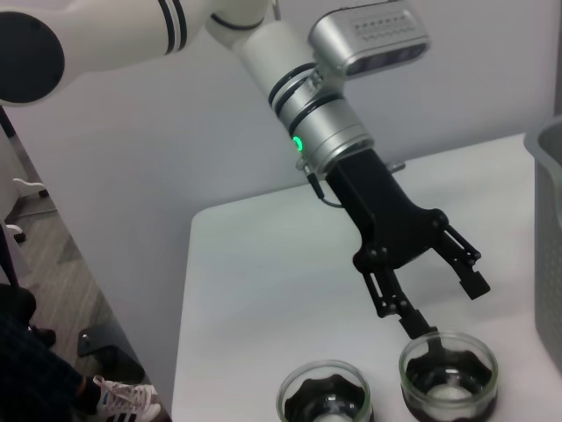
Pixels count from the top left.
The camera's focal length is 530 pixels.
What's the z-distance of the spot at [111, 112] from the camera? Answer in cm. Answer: 73.3 cm, roughly.
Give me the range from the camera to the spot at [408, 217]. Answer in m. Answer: Its depth is about 0.434 m.
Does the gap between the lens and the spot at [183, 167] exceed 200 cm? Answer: No.
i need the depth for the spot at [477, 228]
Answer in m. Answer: The depth is 0.621 m.
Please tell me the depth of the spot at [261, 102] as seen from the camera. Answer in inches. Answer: About 29.0 in.
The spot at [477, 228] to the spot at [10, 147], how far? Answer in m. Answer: Just about 2.924 m.
